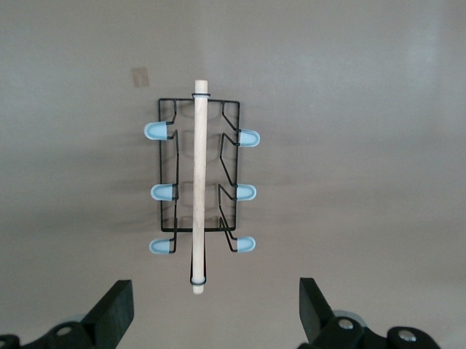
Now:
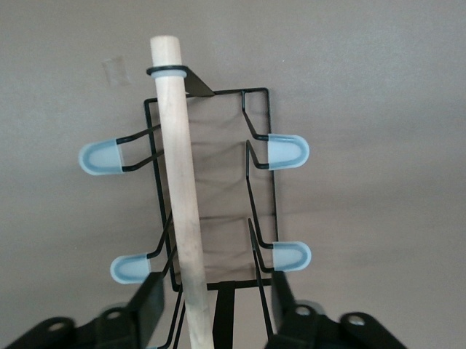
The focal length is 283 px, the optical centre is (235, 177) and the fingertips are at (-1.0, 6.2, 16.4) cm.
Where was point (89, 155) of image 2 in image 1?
[149, 129]
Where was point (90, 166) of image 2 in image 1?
[150, 135]
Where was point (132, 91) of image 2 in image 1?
[149, 91]
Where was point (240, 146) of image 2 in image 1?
[218, 136]
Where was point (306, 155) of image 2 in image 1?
[258, 140]
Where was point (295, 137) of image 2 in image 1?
[254, 132]
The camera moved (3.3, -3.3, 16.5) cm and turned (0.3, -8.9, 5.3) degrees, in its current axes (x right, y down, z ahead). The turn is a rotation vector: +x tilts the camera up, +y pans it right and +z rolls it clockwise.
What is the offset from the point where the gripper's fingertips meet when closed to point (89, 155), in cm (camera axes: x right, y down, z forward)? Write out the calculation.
In image 1: (149, 129)
Lens distortion: small
Corrected for the turn = (149, 129) rotated by (-0.3, 8.9, -5.3) degrees = (191, 138)
Parallax in x = 191 − 89 = 102 px
Pixels from centre = 191 − 235 = -44 px
Depth = (focal length × move right − pixels from centre × move ahead) / parallax = (283 × 3.3 − (-44) × 16.5) / 102 = (933.9 − (-726)) / 102 = 1659.9 / 102 = 16.3 cm
Right of the camera = (x − centre x) × depth / focal length = (89 − 235) × 16.3 / 283 = -8.4 cm
Down from the camera = (y − centre y) × depth / focal length = (155 − 177) × 16.3 / 283 = -1.3 cm
Offset = (right, down, depth) − fingertips = (-8.4, -1.3, 16.3) − (-1.0, 6.2, 16.4) = (-7.4, -7.5, -0.1) cm
Between the fingers? no
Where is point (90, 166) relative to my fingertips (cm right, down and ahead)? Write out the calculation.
In image 1: (150, 135)
Lens distortion: small
Corrected for the turn = (150, 135) rotated by (-0.3, 8.9, -5.3) degrees = (193, 144)
Parallax in x = 193 − 90 = 103 px
Pixels from centre = 193 − 235 = -42 px
Depth = (focal length × move right − pixels from centre × move ahead) / parallax = (283 × 3.3 − (-42) × 16.5) / 103 = (933.9 − (-693)) / 103 = 1626.9 / 103 = 15.8 cm
Right of the camera = (x − centre x) × depth / focal length = (90 − 235) × 15.8 / 283 = -8.1 cm
Down from the camera = (y − centre y) × depth / focal length = (166 − 177) × 15.8 / 283 = -0.6 cm
Offset = (right, down, depth) − fingertips = (-8.1, -0.6, 15.8) − (-1.0, 6.2, 16.4) = (-7.1, -6.8, -0.6) cm
Between the fingers? no
